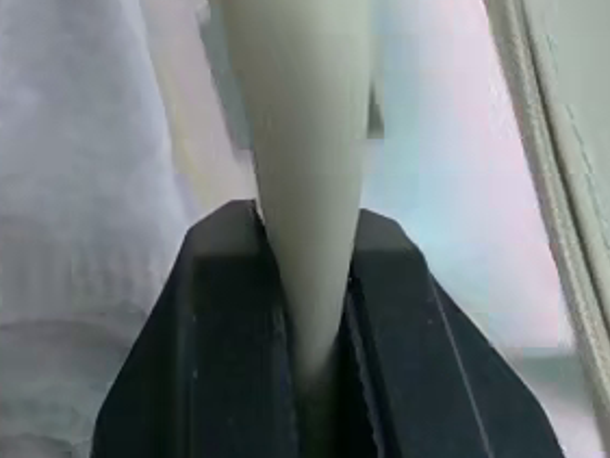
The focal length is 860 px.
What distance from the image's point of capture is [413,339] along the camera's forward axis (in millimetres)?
69

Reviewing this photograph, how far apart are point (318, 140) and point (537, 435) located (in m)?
0.027

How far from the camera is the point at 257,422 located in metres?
0.063

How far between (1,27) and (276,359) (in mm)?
87

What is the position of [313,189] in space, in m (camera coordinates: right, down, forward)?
(0.001, -0.003, 0.070)

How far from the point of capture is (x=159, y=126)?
0.143 metres

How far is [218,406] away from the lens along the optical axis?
0.062m

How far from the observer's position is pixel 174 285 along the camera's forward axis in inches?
2.84

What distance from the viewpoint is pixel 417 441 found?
0.209ft

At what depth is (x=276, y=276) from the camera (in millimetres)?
72

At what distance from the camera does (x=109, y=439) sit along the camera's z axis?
63mm

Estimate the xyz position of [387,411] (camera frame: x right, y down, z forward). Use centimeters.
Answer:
(0.6, 1.3, 6.5)

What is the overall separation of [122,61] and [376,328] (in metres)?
0.085

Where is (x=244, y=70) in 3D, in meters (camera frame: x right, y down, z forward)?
(-0.005, -0.013, 0.069)

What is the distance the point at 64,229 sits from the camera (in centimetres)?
13.0

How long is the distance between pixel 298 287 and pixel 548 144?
37 mm
